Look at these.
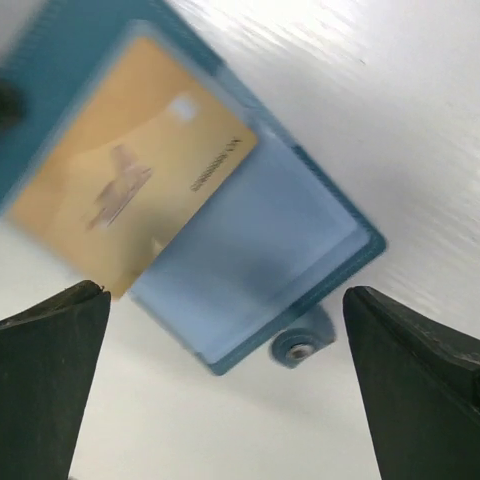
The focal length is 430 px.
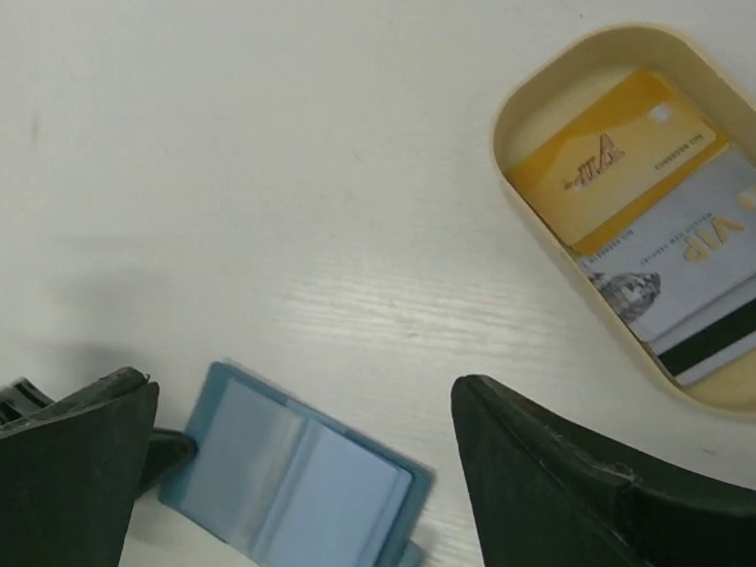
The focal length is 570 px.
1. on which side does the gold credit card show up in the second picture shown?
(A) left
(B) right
B
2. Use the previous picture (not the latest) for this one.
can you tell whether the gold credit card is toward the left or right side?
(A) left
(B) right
A
